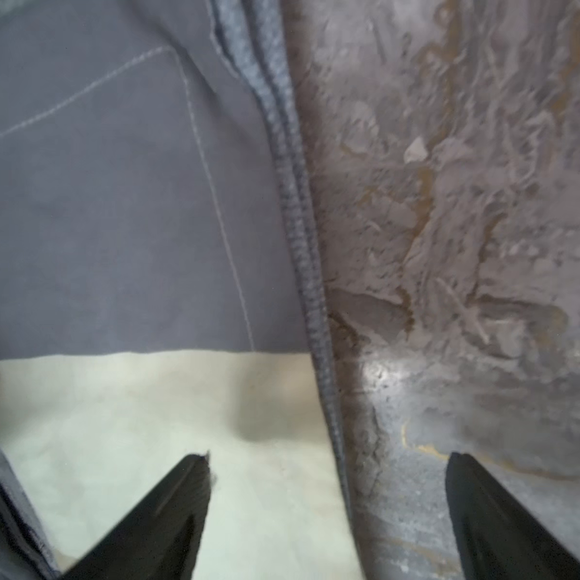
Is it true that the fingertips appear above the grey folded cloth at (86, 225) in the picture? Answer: No.
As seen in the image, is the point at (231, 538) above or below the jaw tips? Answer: The point at (231, 538) appears below the jaw tips in the image.
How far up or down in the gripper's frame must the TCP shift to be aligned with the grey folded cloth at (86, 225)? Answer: It's 5.7 cm up.
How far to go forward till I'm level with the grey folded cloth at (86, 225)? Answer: 4.1 cm more.
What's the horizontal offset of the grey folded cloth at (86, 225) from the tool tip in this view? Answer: Should be 8.3 cm to the left.
